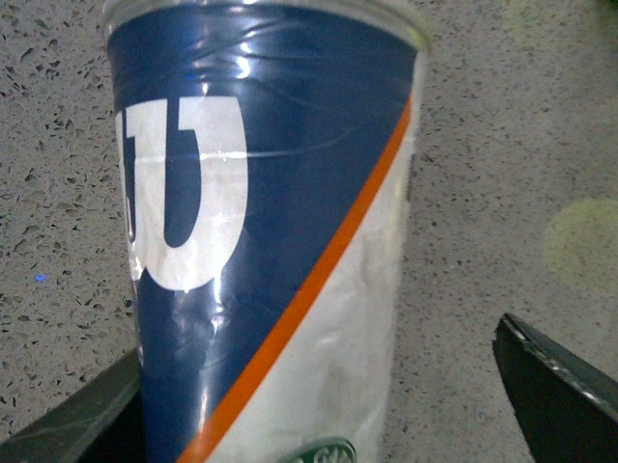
Q1. How far would I have to move to get from the surface at (555, 178) to the surface at (209, 326) in a straight line (m)? Format: JSON
A1. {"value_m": 0.216}

Q2. Please give distance of the surface at (212, 344) from the surface at (54, 293). Answer in m. Format: JSON
A2. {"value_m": 0.085}

Q3. Is the surface at (54, 293) more distant from the camera than 0.2 m? Format: JSON
A3. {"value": false}

